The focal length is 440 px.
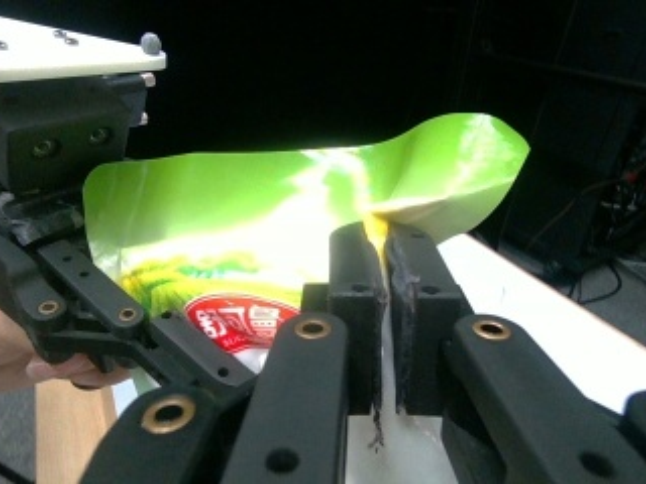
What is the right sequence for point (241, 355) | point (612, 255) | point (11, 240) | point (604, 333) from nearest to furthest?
1. point (241, 355)
2. point (11, 240)
3. point (604, 333)
4. point (612, 255)

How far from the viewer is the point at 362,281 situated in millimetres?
82

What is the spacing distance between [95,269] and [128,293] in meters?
0.01

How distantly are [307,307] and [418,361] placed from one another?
23mm

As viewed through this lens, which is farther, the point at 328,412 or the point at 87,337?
the point at 87,337

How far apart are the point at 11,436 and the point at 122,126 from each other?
133.7 centimetres

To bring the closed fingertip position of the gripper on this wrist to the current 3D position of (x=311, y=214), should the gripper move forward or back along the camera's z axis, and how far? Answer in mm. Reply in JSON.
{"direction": "forward", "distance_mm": 22}

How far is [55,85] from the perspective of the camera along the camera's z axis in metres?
0.16

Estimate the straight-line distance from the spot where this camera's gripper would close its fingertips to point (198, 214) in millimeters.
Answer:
65

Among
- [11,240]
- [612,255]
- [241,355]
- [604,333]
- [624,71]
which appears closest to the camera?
[241,355]

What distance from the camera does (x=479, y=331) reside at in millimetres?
71

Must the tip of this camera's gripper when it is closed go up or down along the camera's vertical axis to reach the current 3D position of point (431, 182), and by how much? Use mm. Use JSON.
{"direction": "up", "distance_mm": 22}

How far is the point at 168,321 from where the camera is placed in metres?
0.11

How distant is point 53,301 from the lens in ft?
0.42

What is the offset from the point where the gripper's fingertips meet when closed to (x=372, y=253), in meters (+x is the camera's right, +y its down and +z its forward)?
(-0.001, -0.004, -0.018)

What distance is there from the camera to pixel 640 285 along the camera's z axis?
5.660 ft

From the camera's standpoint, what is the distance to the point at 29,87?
6.05 inches

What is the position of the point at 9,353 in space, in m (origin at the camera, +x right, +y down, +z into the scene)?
(-0.129, 0.046, 0.182)

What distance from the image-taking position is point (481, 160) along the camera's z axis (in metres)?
0.12

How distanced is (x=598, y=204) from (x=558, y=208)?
0.18m

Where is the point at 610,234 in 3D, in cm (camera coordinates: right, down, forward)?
(116.6, -2.9, 174.3)

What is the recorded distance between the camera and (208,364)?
0.10 m

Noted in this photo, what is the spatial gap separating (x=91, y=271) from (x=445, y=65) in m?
1.51

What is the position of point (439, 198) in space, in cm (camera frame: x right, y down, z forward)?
(2.8, -1.0, 10.4)

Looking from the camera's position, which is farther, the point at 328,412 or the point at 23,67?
the point at 23,67

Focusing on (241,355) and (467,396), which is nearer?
(467,396)

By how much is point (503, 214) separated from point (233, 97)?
1.03 m
